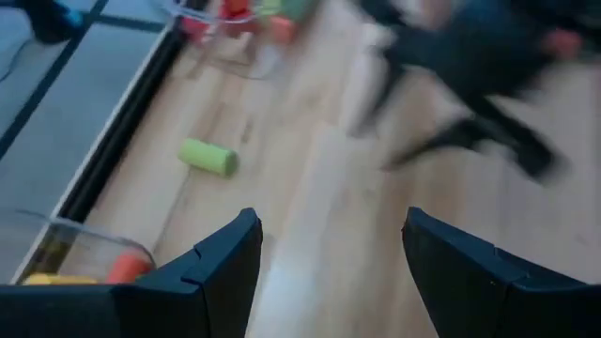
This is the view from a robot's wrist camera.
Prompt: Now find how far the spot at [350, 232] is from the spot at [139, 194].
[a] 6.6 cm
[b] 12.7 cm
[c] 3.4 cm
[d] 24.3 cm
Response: d

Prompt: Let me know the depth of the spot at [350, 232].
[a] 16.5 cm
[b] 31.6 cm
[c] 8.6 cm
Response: b

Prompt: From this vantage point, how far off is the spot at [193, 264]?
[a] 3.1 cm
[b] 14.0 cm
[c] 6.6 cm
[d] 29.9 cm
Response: c

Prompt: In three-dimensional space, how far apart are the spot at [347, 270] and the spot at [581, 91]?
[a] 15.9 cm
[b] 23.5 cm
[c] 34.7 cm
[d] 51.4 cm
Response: c

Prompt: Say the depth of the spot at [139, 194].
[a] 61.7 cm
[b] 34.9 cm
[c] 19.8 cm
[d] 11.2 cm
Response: b

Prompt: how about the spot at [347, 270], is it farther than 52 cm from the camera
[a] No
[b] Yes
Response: a

